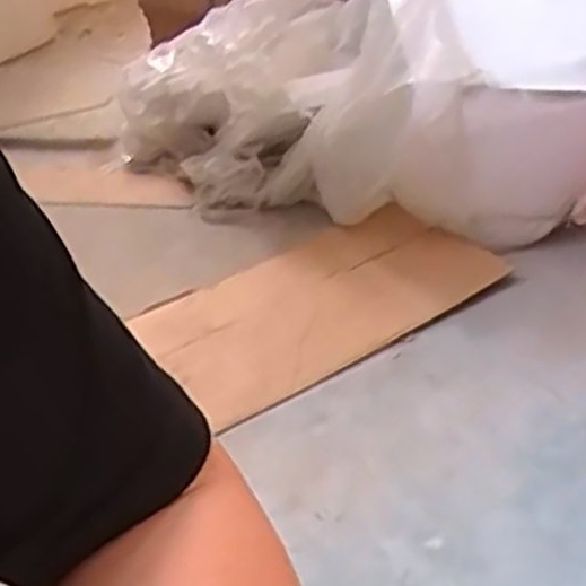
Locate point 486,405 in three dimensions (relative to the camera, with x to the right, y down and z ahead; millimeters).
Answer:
(252, 147, 1166)

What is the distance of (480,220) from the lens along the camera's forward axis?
140.5cm

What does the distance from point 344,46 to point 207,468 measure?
130.7 centimetres

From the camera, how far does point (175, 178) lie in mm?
1678

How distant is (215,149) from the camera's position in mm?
1605

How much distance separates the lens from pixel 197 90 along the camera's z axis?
1.552 m

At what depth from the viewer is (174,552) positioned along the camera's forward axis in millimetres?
307

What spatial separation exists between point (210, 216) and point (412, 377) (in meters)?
0.554

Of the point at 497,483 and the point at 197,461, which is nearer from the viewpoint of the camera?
the point at 197,461

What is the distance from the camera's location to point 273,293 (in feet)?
4.659

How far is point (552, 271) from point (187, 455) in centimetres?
112.3

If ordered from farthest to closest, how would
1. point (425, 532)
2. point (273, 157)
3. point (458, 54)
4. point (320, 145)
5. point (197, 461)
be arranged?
point (273, 157)
point (320, 145)
point (458, 54)
point (425, 532)
point (197, 461)

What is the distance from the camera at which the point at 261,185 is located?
62.19 inches

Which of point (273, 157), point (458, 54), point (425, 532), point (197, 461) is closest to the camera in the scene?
point (197, 461)

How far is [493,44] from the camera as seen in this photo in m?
1.360

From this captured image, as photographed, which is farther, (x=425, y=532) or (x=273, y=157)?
(x=273, y=157)

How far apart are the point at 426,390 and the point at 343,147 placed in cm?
43.4

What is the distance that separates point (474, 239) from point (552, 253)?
12.0cm

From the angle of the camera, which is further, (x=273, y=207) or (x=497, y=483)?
(x=273, y=207)

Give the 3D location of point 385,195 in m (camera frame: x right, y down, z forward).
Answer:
(0.154, -0.161, 1.501)

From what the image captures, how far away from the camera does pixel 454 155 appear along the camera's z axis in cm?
130.5

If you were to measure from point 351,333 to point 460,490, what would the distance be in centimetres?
32.0

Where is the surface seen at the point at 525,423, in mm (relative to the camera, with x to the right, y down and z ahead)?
(295, 166, 1136)
